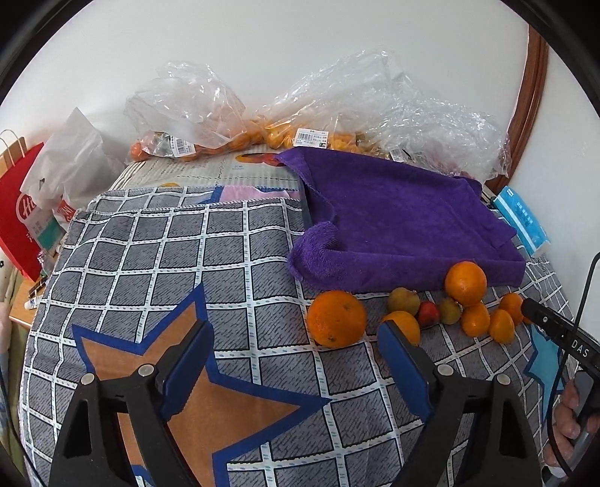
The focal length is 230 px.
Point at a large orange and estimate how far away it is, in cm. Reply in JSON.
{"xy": [336, 317], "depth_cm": 14.2}
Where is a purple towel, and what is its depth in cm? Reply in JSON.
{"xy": [390, 225], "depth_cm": 25.2}
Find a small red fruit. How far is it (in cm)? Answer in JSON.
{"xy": [428, 315], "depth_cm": 16.3}
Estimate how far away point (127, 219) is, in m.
0.20
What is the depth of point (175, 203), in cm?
23.5
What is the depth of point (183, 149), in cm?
27.5
